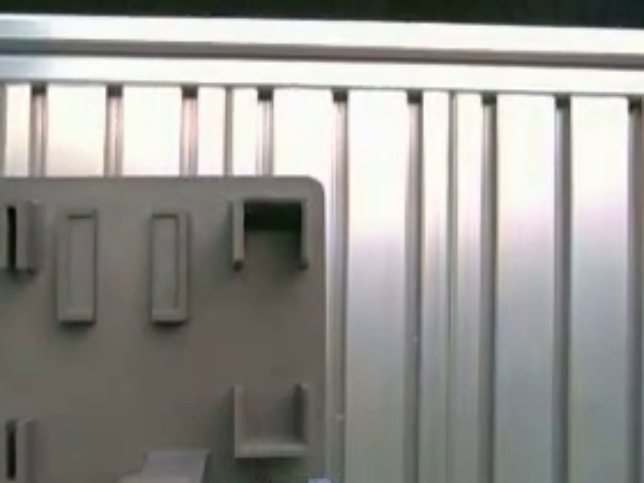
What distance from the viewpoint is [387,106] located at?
49.2 centimetres

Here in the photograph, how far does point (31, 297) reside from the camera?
458 mm

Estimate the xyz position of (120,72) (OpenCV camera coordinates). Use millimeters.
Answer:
(-106, -88, 481)

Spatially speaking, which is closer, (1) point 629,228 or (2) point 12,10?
(1) point 629,228

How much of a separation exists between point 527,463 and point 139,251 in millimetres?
232

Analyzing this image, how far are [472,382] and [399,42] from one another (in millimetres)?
184

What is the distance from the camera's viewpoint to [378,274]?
483mm

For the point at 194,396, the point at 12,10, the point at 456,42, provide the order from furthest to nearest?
the point at 12,10
the point at 456,42
the point at 194,396

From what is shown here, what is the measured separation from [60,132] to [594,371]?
30.9 cm

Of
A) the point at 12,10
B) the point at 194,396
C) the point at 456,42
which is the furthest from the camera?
the point at 12,10

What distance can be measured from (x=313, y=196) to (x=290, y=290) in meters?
0.050

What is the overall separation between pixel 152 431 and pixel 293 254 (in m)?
0.116

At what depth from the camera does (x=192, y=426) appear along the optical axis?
46.0 centimetres

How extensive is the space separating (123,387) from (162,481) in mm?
141

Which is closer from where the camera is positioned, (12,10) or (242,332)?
(242,332)

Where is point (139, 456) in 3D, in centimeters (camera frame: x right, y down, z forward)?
(-9.4, 11.1, 45.7)

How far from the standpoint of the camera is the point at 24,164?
471 millimetres

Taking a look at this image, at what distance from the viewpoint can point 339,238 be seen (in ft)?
1.584

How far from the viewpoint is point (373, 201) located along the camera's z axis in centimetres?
48.6

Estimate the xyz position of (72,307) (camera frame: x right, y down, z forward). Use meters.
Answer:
(-0.126, 0.033, 0.452)

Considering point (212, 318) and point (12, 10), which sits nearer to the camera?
point (212, 318)

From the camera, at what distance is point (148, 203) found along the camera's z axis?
1.533 feet

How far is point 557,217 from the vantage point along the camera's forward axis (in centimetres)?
49.4
